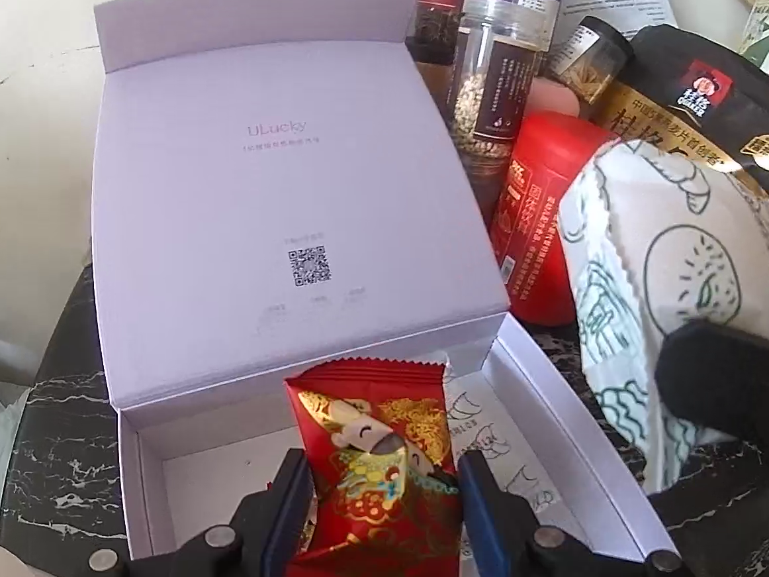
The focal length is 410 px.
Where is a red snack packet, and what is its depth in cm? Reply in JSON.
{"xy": [382, 554], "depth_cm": 9.0}
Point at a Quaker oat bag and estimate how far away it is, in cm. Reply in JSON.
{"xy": [690, 97], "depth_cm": 21.4}
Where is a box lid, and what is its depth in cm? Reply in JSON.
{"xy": [286, 207], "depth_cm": 20.0}
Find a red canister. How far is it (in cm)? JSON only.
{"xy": [554, 144], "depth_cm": 22.0}
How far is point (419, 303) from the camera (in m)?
0.21
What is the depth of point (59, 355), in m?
0.24
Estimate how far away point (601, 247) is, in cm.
7.2
